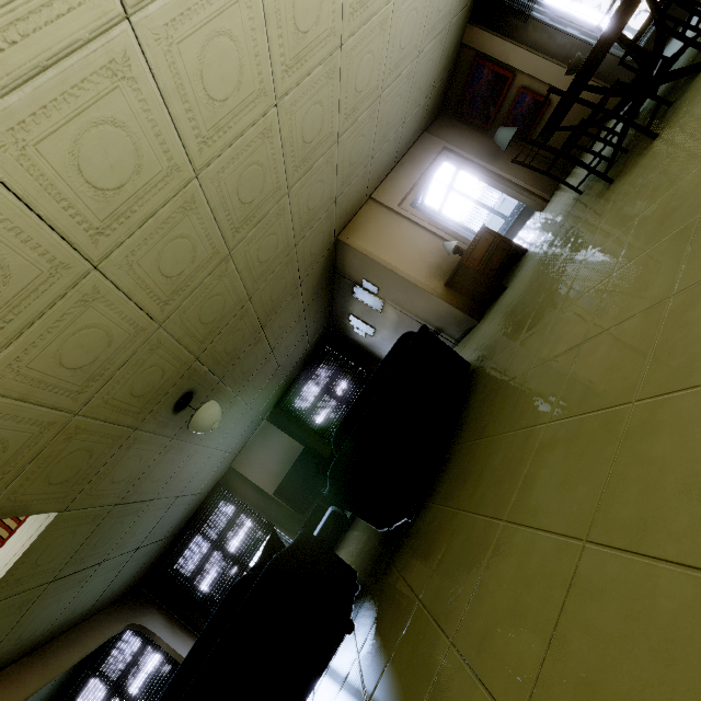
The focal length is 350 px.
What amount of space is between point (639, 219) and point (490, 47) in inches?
229

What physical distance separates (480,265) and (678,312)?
13.8 feet

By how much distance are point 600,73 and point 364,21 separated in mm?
4388

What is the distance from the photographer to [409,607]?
1.87 metres

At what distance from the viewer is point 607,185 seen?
3271mm

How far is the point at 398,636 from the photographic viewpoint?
5.84 feet

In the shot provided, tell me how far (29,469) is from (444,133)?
322 inches

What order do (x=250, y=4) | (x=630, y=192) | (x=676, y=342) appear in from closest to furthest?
(x=676, y=342) < (x=250, y=4) < (x=630, y=192)

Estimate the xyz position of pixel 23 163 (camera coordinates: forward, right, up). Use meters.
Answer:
(1.73, -1.61, 0.92)

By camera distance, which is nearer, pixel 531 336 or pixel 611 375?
pixel 611 375

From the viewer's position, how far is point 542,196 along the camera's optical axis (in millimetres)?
6613

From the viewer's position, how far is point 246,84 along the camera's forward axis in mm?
2631

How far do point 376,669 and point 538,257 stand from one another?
14.2ft

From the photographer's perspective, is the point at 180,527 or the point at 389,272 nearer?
the point at 389,272

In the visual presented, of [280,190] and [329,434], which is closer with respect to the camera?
[280,190]

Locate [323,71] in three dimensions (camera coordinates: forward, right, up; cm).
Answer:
(332, -25, 264)

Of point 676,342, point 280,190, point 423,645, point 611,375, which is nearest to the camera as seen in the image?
point 676,342

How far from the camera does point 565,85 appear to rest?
18.9 ft

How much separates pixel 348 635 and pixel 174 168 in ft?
11.6

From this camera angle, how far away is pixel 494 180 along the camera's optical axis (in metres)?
6.71

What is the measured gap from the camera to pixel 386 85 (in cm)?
456

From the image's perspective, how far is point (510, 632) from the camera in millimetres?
1092

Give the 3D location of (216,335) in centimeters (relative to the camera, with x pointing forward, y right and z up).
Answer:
(434, -166, 18)
